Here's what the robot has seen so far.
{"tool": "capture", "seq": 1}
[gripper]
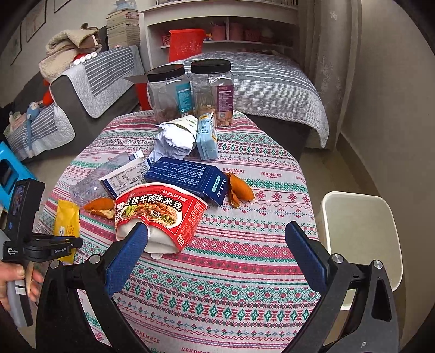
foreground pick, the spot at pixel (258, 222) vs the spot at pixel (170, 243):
the spot at pixel (170, 243)
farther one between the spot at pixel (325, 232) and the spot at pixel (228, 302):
the spot at pixel (325, 232)
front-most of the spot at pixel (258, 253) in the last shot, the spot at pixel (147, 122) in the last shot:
the spot at pixel (258, 253) in the last shot
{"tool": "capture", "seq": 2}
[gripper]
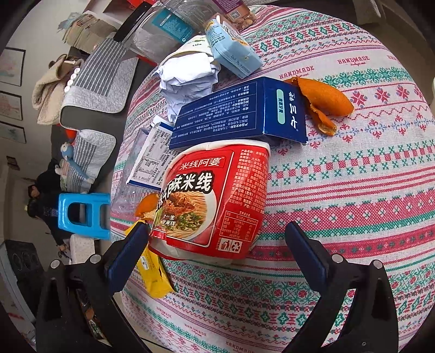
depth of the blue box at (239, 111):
12.5 cm
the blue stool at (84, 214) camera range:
120.8 cm
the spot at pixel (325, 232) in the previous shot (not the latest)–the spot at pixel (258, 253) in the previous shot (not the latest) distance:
11.9 cm
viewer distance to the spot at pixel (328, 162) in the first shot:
69.4 cm
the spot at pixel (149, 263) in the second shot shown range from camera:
21.5 cm
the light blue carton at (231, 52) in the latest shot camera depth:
13.6 cm
